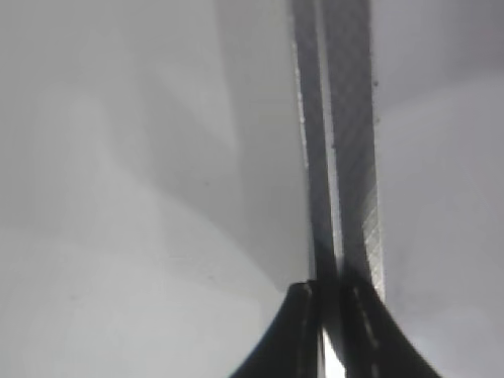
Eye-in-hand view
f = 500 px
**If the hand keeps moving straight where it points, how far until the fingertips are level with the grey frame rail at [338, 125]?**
I'd say 1.5 cm.

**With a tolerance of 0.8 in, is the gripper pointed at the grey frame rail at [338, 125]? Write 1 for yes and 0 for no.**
0

